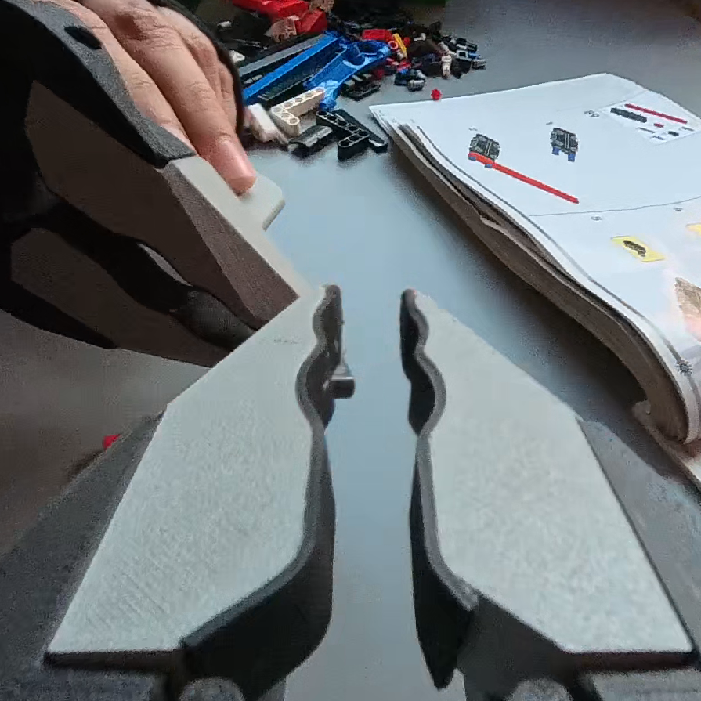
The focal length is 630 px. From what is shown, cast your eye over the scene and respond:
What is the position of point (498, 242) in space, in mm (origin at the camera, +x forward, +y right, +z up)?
(301, 73, 51)

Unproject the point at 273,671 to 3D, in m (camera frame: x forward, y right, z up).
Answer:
(0.072, -0.008, -0.037)

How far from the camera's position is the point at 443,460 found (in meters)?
0.087

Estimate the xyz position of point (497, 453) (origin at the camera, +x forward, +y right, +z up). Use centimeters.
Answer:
(8.8, 2.1, -1.5)

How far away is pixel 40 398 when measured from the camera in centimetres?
24.0

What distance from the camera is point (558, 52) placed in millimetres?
475

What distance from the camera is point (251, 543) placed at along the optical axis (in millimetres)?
76

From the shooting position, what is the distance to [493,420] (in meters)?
0.094

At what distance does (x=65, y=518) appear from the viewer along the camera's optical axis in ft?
0.261

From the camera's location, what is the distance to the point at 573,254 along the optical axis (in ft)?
0.873

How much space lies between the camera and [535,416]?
95 mm

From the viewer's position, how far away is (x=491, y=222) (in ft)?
0.978
